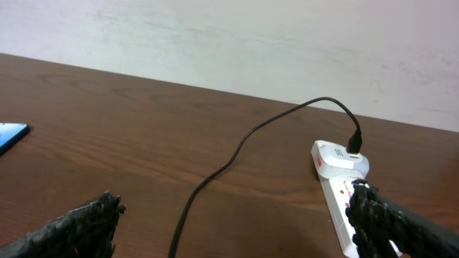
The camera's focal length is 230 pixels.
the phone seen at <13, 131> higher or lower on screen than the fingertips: higher
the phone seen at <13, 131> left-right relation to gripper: left
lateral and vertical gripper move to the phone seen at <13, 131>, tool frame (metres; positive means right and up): (-0.335, -0.083)
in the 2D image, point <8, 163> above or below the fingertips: above
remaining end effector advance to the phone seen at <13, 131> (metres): 0.250
